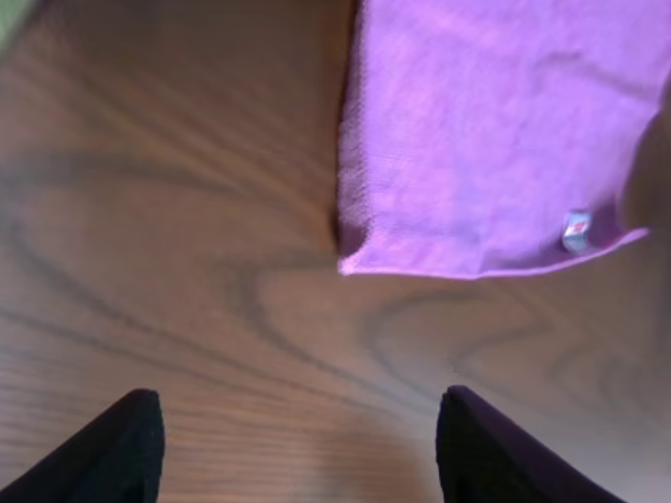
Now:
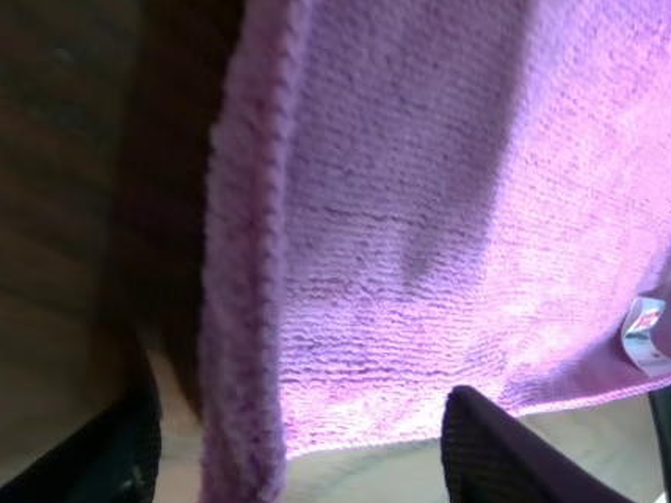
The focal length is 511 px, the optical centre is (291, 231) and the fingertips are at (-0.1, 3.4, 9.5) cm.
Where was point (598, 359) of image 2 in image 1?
[546, 251]
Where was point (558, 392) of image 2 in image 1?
[520, 265]
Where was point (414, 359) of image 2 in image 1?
[426, 224]
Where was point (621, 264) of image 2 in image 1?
[545, 188]
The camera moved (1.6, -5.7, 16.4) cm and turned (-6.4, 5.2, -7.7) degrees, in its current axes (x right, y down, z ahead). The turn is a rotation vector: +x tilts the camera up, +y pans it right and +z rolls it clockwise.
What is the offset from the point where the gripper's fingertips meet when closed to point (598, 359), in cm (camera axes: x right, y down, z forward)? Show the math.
In image 1: (546, 251)
Lens distortion: small
Without the rotation = (546, 251) rotated by (6.4, -5.2, 7.7) degrees = (489, 224)
Disparity in y = 224 - 359 = -135 px
Pixels from centre = 224 - 231 = -7 px
Depth = (focal length · move down - pixels from centre · move ahead) / disparity = (511 · (-5.7) - (-7) · 16.4) / (-135) = (-2912.7 - (-114.8)) / (-135) = -2797.9 / (-135) = 20.7 cm
Right of the camera ≈ 12.6 cm
Down from the camera ≈ 5.2 cm
From the fingertips = (right, down, depth) - fingertips = (12.6, 5.2, 20.7) - (-0.1, 3.4, 9.5) = (12.7, 1.8, 11.2) cm
Between the fingers? no
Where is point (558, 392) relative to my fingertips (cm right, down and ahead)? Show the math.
In image 1: (520, 265)
Lens distortion: small
Without the rotation = (520, 265) rotated by (6.4, -5.2, 7.7) degrees = (463, 234)
Disparity in y = 234 - 392 = -158 px
Pixels from centre = 234 - 231 = 3 px
Depth = (focal length · move down - pixels from centre · move ahead) / disparity = (511 · (-5.7) - 3 · 16.4) / (-158) = (-2912.7 - 49.2) / (-158) = -2961.9 / (-158) = 18.7 cm
Right of the camera = (x - centre x) · depth / focal length = (558 - 291) · 18.7 / 511 = 9.8 cm
Down from the camera = (y - centre y) · depth / focal length = (392 - 231) · 18.7 / 511 = 5.9 cm
From the fingertips = (right, down, depth) - fingertips = (9.8, 5.9, 18.7) - (-0.1, 3.4, 9.5) = (9.9, 2.5, 9.2) cm
Between the fingers? no
